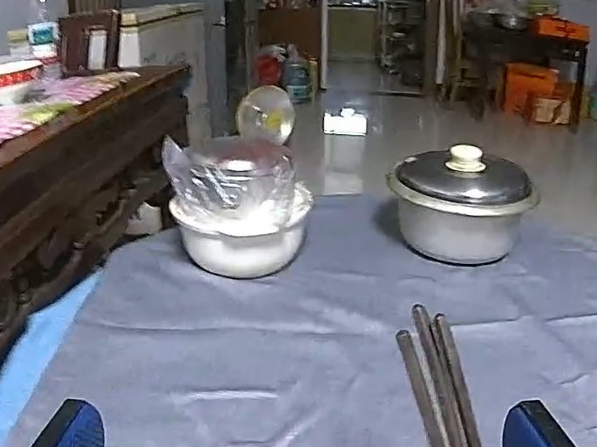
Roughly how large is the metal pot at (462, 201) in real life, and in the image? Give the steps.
Physical span ≈ 16.4 cm
Opposite edges: (452, 146), (481, 262)
Apparent span = sqrt((481 - 452)^2 + (262 - 146)^2) = 120 px
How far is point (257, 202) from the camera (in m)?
0.632
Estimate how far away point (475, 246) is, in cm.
69.3
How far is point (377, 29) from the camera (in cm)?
479.4
